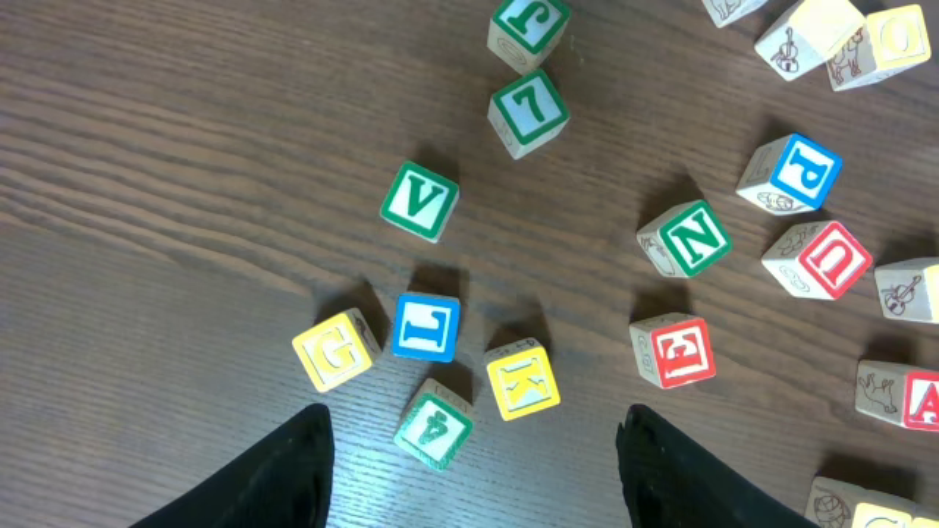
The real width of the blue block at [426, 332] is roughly thirty millimetres.
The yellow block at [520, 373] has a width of twenty-nine millimetres.
